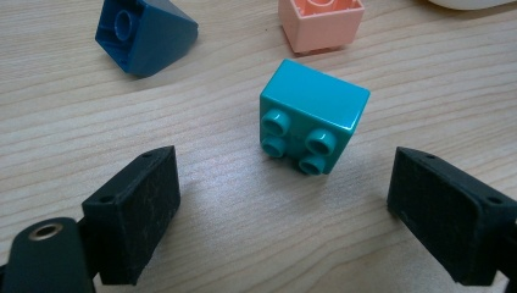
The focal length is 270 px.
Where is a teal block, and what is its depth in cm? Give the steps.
Pixel: (312, 105)
Edge pixels: (260, 99), (350, 137)
Size in the image = sqrt((350 - 260)^2 + (137 - 99)^2) = 98 px
Actual size ≈ 3.1 cm
Distance from the camera = focal length * actual size / size in the image = 270 * 3.1 / 98 = 8.5 cm
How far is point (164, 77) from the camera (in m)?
0.13
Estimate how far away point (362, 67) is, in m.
0.14
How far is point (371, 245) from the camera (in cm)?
9.4
